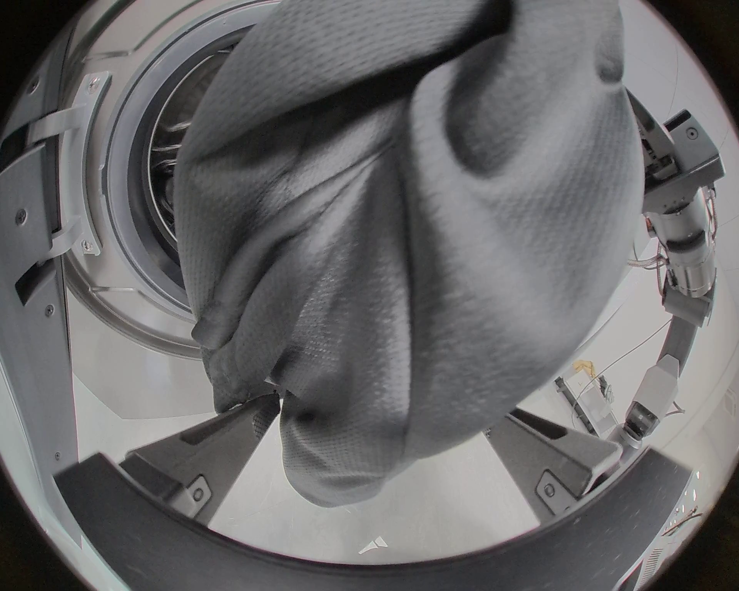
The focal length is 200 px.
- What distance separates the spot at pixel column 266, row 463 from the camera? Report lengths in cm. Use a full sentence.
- The estimated depth of the spot at pixel column 266, row 463 from the camera is 30.7 cm.
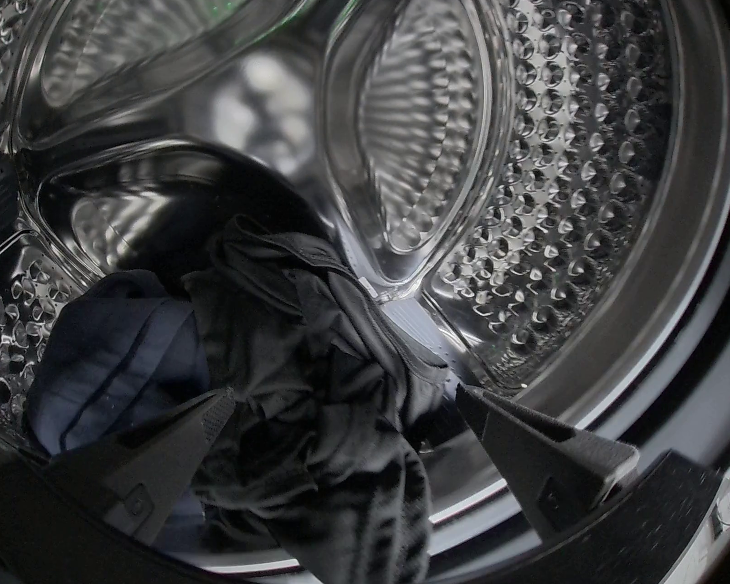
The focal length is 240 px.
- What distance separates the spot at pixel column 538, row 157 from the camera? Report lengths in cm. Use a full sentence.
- The estimated depth of the spot at pixel column 538, row 157 from the camera is 19.3 cm.
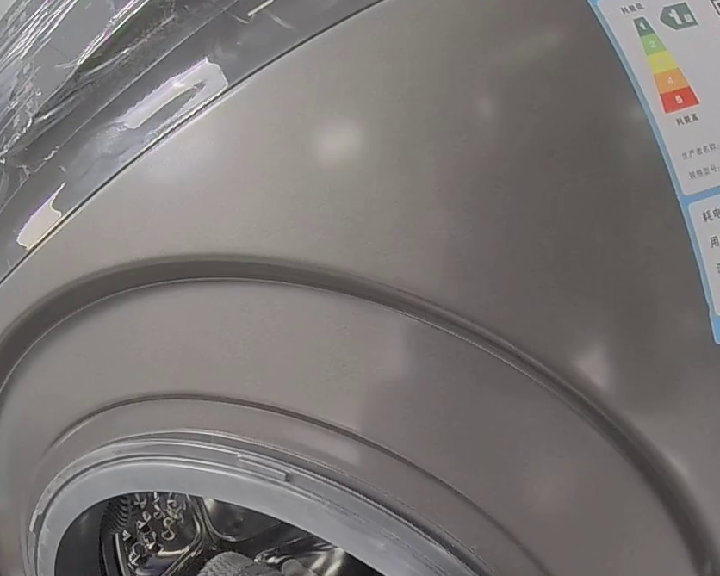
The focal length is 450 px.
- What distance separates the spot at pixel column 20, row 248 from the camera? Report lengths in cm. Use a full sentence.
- The estimated depth of the spot at pixel column 20, row 248 from the camera is 15.6 cm.
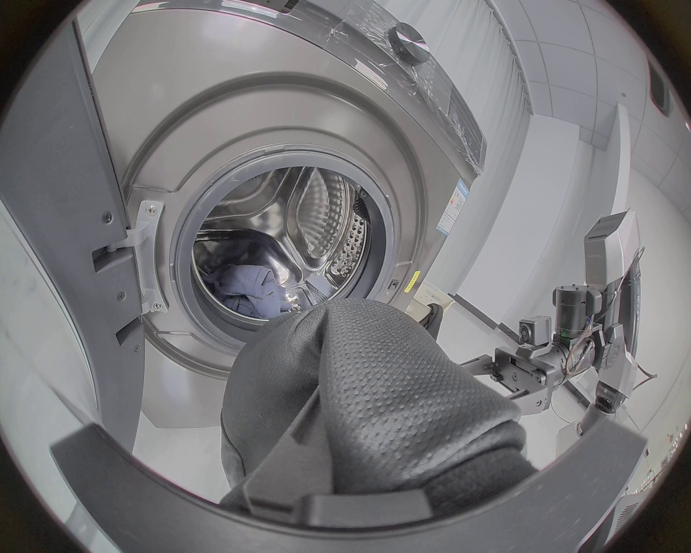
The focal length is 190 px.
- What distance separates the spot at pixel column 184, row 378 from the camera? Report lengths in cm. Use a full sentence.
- The estimated depth of the spot at pixel column 184, row 378 from the camera is 22.5 cm.
